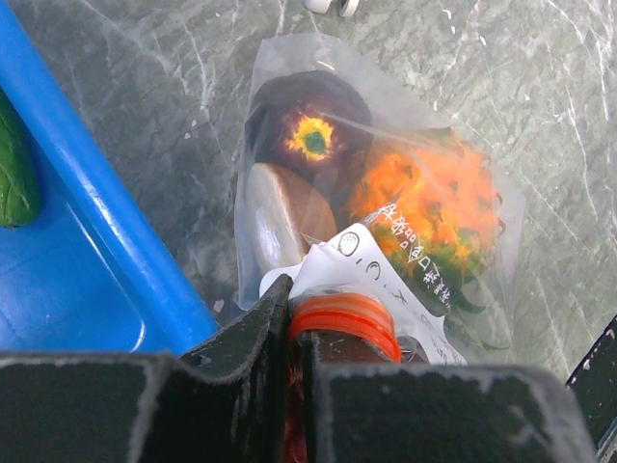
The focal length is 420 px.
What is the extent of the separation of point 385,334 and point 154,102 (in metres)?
0.26

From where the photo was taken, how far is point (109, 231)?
0.16 m

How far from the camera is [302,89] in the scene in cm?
22.5

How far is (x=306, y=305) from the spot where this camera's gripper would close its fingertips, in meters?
0.04

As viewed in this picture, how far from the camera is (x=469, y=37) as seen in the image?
37.4cm

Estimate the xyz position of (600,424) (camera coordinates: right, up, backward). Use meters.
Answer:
(0.262, -0.174, -0.364)

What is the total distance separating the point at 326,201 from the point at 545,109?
30.3 cm

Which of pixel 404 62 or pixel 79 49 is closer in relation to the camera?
pixel 79 49

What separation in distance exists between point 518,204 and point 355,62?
188 mm

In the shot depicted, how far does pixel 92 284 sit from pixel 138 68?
15.2 centimetres

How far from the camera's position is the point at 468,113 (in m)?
0.36

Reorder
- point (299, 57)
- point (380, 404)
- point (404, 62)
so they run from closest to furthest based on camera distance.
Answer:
point (380, 404), point (299, 57), point (404, 62)

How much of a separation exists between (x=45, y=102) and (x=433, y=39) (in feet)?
1.04

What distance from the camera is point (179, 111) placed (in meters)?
0.30

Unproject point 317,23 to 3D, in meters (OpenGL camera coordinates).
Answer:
(0.008, 0.167, -0.334)

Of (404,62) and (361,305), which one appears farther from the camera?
(404,62)

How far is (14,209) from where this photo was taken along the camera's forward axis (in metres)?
0.24

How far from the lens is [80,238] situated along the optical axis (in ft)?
0.88

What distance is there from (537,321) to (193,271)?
0.29 m

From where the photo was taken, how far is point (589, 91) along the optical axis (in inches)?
16.01

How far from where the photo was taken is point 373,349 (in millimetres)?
79

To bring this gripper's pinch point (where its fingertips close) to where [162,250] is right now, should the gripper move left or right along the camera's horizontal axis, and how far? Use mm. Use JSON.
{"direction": "left", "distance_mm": 55}

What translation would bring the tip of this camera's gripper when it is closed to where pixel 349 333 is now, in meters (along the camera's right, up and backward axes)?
(0.013, -0.005, 0.055)

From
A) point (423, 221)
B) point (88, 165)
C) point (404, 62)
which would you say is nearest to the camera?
point (88, 165)

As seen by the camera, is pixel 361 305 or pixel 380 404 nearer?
pixel 380 404

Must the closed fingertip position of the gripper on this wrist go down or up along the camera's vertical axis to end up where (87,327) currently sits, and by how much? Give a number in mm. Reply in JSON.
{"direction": "down", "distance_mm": 43}

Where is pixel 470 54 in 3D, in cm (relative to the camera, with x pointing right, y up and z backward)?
(14.7, 16.0, -37.3)
